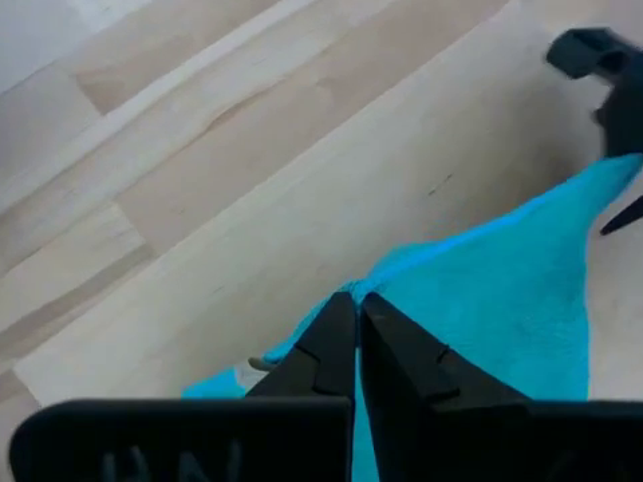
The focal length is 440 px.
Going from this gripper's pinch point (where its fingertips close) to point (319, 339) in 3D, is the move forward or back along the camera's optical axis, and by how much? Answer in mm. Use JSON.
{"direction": "back", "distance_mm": 30}

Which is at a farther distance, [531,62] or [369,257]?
[531,62]

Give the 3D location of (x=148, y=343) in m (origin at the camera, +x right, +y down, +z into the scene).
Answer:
(-0.106, 0.063, 0.263)

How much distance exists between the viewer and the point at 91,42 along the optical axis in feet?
0.907

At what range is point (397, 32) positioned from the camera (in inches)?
12.14

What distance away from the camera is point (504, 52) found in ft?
1.048

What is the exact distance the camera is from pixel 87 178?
0.878 feet

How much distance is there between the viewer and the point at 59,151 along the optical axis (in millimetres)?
267

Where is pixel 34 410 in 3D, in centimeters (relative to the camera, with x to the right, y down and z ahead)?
(-17.0, 10.0, 25.0)

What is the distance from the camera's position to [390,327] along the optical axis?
8.5 cm

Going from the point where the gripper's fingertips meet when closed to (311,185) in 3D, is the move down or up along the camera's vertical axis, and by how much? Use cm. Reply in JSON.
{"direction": "up", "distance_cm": 5.7}

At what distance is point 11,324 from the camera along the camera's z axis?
0.253 m

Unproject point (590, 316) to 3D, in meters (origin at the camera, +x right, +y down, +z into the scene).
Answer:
(0.190, 0.054, 0.307)

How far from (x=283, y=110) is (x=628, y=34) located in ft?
0.904

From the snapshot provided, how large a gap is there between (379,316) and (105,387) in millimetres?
230

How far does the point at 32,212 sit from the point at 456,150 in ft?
0.913

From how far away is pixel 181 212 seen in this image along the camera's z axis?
274 mm

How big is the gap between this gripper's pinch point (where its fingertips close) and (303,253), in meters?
0.174

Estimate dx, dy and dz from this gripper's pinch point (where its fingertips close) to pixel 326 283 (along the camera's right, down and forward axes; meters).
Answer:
(-0.005, 0.007, 0.173)

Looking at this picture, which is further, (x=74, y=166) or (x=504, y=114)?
(x=504, y=114)

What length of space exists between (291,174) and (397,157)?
7.4 centimetres

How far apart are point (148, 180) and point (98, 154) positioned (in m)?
0.035

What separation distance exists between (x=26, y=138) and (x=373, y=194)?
8.76 inches

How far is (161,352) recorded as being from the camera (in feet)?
0.863
